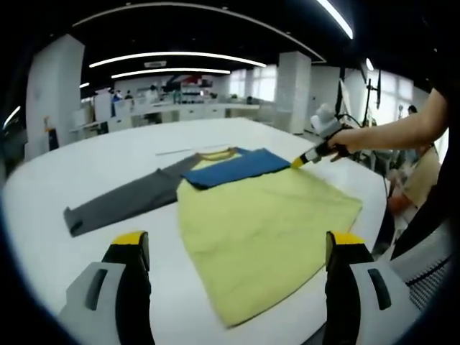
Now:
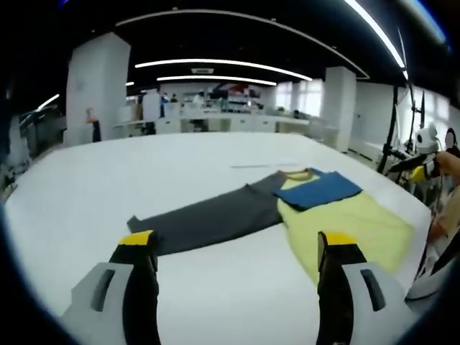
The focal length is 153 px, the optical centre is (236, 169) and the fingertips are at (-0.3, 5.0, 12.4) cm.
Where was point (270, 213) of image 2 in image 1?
[169, 194]
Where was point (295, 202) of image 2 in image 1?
[196, 181]
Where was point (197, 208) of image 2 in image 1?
[111, 193]
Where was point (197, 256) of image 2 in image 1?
[100, 234]
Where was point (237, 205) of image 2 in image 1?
[143, 188]
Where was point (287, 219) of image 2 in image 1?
[184, 197]
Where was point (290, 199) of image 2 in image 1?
[194, 179]
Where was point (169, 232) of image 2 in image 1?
[87, 216]
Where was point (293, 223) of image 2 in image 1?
[188, 202]
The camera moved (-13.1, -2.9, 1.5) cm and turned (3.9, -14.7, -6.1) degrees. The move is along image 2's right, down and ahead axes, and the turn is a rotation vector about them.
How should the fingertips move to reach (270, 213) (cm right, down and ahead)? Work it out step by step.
Same point in image 1: (169, 194)
Lens distortion: too large to triangulate
Depth ≈ 28.7 cm
Right of the camera ≈ 6.8 cm
Down from the camera ≈ 8.8 cm
Offset = (right, down, depth) - fingertips = (6.8, 8.8, 28.7) - (-0.3, 5.0, 12.4) = (7.1, 3.8, 16.3) cm
Between the fingers? no
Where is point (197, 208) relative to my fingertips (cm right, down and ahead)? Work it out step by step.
Same point in image 1: (111, 193)
Lens distortion: too large to triangulate
Depth ≈ 29.5 cm
Right of the camera ≈ -7.9 cm
Down from the camera ≈ 7.9 cm
Offset = (right, down, depth) - fingertips = (-7.9, 7.9, 29.5) - (-0.3, 5.0, 12.4) = (-7.6, 2.9, 17.1) cm
Between the fingers? no
